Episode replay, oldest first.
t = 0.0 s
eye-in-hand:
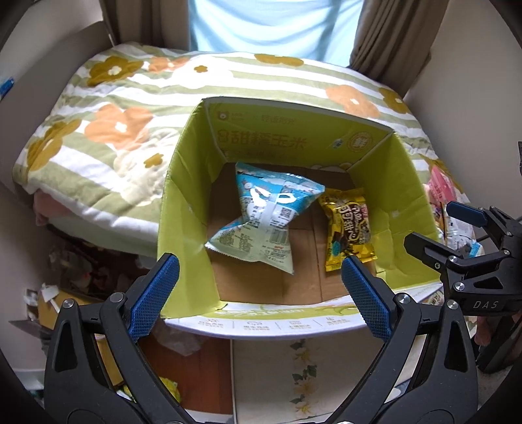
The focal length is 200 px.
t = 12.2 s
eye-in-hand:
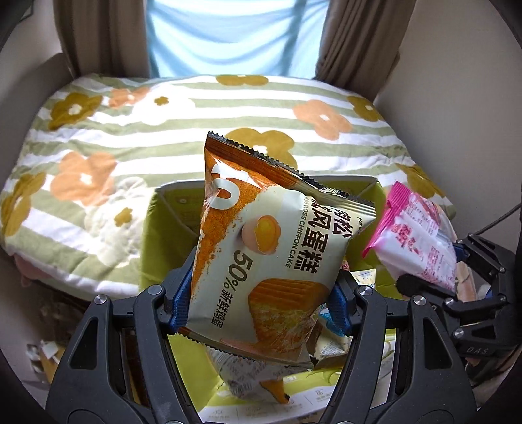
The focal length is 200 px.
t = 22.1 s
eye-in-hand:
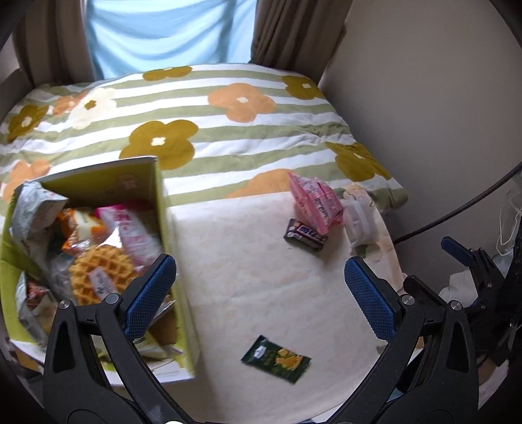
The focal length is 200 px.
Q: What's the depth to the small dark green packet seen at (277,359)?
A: roughly 0.227 m
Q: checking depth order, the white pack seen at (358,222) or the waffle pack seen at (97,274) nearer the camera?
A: the waffle pack
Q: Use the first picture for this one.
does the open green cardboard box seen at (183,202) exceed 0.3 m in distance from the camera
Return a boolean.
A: false
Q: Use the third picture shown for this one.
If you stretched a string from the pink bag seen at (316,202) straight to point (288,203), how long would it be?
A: roughly 0.077 m
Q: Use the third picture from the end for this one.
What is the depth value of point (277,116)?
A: roughly 0.246 m
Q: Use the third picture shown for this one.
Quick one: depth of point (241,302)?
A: roughly 0.266 m
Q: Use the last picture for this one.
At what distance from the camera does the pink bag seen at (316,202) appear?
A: roughly 0.304 m
